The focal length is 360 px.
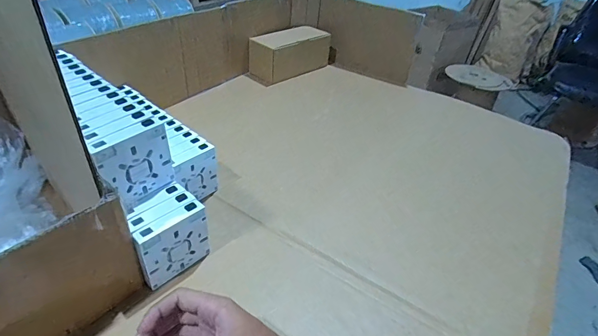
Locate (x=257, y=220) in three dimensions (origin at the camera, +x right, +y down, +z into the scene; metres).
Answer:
(-0.063, 0.080, 0.542)

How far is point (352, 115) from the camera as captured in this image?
31.73 inches

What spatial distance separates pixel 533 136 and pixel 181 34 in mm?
771

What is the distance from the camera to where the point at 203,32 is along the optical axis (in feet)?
2.581

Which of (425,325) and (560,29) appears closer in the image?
(425,325)

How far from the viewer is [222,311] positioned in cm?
32.2

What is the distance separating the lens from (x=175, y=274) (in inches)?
18.03

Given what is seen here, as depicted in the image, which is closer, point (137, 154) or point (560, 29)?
point (137, 154)

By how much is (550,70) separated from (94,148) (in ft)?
9.313

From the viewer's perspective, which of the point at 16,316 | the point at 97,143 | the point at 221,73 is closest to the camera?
the point at 16,316

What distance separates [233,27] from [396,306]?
0.706 metres

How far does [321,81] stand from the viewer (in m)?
0.941

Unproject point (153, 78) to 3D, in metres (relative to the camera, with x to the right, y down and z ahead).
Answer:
(-0.288, -0.178, 0.706)

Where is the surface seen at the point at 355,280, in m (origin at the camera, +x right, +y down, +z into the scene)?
(0.075, 0.149, 0.472)

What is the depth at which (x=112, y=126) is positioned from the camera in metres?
0.406

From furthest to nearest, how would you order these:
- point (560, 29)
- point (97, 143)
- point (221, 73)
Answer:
point (560, 29)
point (221, 73)
point (97, 143)

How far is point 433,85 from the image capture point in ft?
7.433

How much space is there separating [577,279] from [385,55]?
1212mm

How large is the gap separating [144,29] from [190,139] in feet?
0.908

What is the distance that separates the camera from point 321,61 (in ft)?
3.217

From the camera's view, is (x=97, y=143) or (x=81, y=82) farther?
(x=81, y=82)

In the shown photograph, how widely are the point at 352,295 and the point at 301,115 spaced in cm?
47.2

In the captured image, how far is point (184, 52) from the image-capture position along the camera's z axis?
760 millimetres
